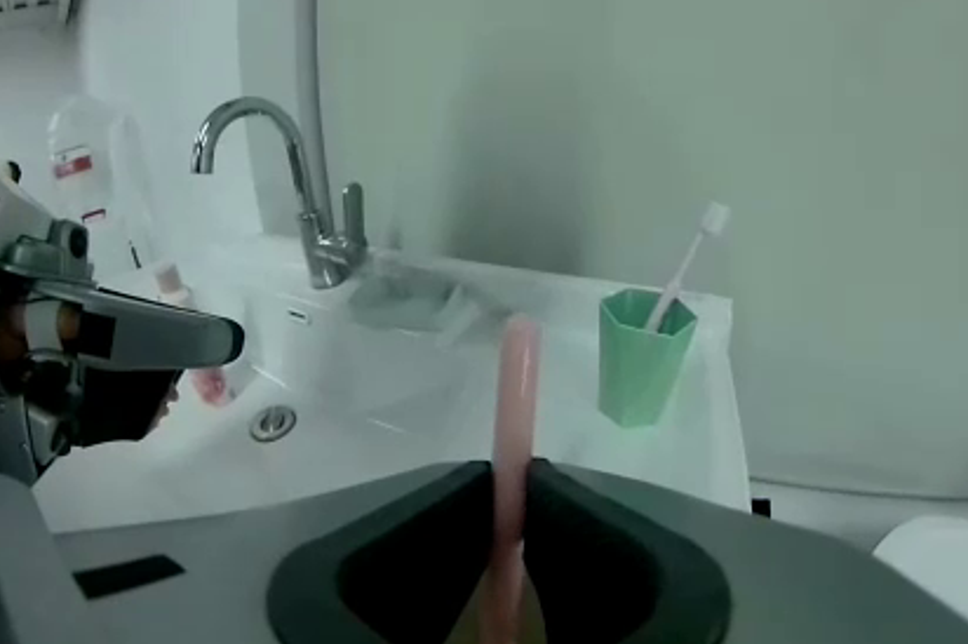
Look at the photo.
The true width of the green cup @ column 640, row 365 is 58 millimetres.
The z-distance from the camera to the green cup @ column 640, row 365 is 234 millimetres.
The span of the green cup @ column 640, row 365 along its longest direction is 102 millimetres.
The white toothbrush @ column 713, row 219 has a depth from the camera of 239 millimetres.
